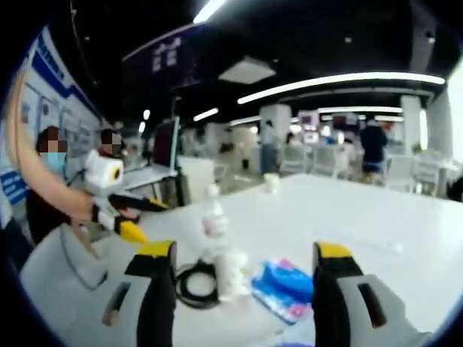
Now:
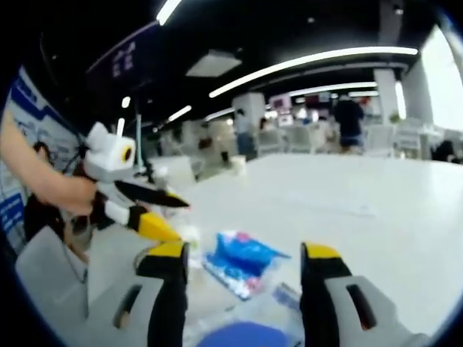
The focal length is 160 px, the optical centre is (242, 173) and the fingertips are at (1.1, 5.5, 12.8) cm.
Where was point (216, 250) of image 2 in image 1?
[262, 277]
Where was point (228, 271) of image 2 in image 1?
[275, 298]
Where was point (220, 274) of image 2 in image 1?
[267, 300]
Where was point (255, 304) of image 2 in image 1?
[300, 327]
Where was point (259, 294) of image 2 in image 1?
[304, 318]
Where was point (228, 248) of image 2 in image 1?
[274, 275]
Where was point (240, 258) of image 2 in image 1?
[285, 286]
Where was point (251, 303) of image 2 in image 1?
[297, 326]
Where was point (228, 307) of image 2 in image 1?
[277, 331]
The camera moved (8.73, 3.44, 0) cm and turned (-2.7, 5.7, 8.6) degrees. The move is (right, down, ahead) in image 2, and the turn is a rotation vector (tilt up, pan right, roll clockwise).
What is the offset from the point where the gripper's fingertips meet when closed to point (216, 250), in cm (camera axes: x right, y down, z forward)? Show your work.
Match in image 1: (262, 277)
Lens distortion: too large to triangulate
Depth ≈ 27.0 cm
Right of the camera ≈ -4.8 cm
Down from the camera ≈ 14.3 cm
From the fingertips = (right, down, depth) - fingertips = (-4.8, 14.3, 27.0) - (1.1, 5.5, 12.8) = (-5.9, 8.8, 14.2) cm
If I closed now, would that point be between the fingertips? no
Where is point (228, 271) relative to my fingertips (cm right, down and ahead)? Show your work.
Match in image 1: (275, 298)
Lens distortion: too large to triangulate
Depth ≈ 22.7 cm
Right of the camera ≈ -2.2 cm
Down from the camera ≈ 16.1 cm
From the fingertips = (right, down, depth) - fingertips = (-2.2, 16.1, 22.7) - (1.1, 5.5, 12.8) = (-3.3, 10.6, 9.9) cm
If I closed now, would that point be between the fingertips? no
